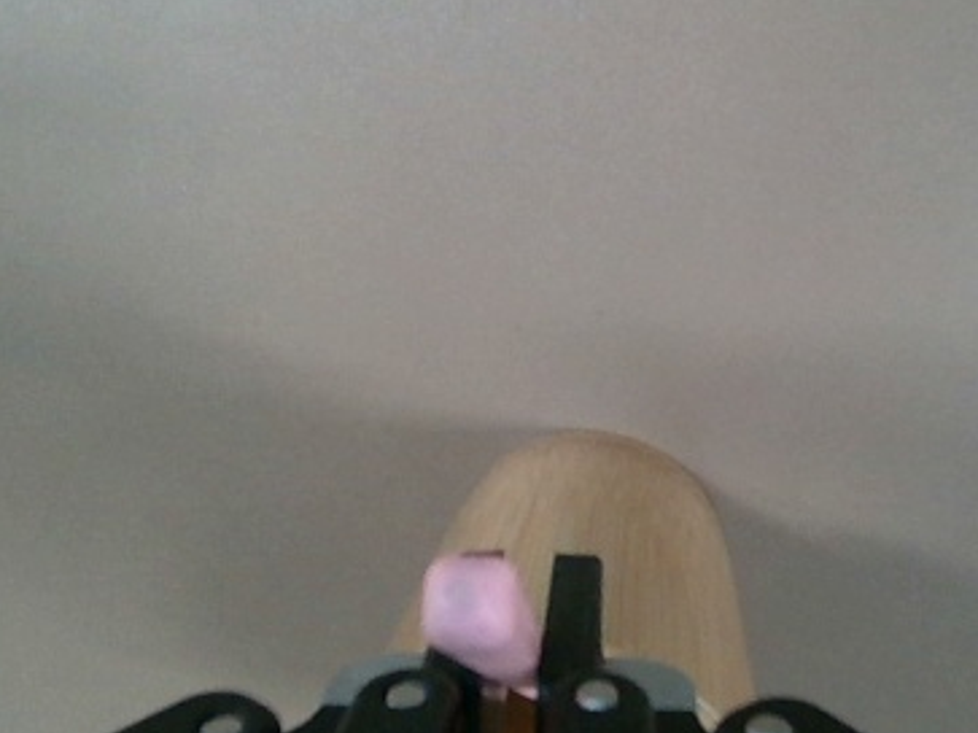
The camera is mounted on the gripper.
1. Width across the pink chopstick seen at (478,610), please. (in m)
0.015 meters
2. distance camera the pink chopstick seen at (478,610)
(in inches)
5.5 inches
